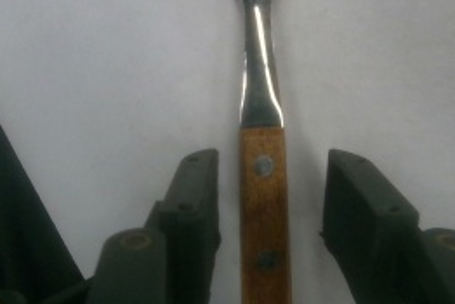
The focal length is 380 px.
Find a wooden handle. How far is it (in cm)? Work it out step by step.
Location: (263, 218)
Edge pixels: (242, 245), (287, 244)
Apparent size = √((287 - 242)² + (245 - 244)²) = 45 px
Actual size ≈ 1.3 cm
Distance = focal length × actual size / apparent size = 380 × 1.3 / 45 = 11.0 cm
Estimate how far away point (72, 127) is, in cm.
12.3
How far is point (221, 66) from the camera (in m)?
0.120
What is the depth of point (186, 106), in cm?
12.1
